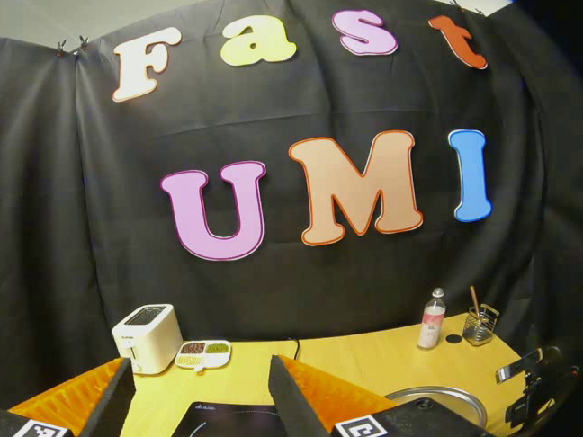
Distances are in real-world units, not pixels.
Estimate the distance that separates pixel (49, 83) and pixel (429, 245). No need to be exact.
about 1.44 m
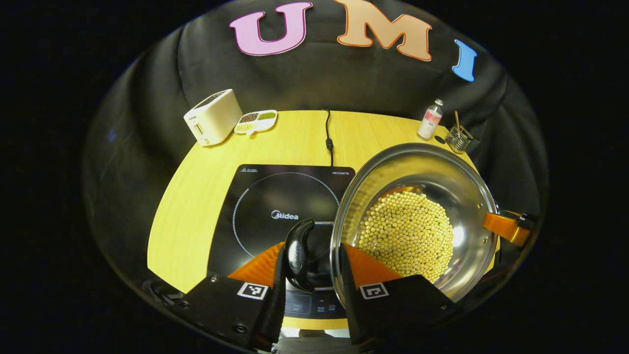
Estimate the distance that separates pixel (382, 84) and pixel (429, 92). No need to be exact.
about 0.24 m
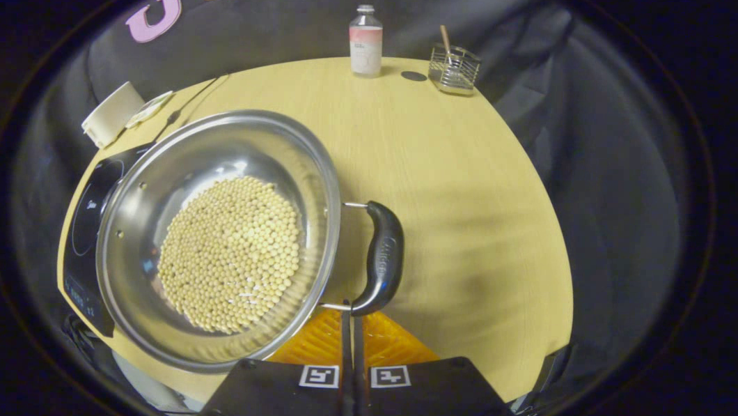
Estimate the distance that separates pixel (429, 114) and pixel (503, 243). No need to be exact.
about 0.25 m
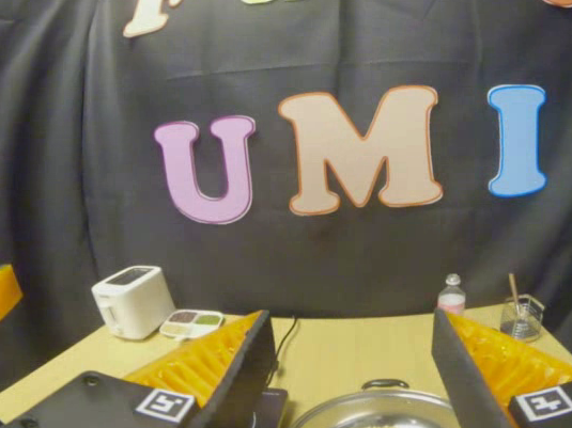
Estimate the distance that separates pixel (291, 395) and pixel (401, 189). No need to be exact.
about 0.58 m
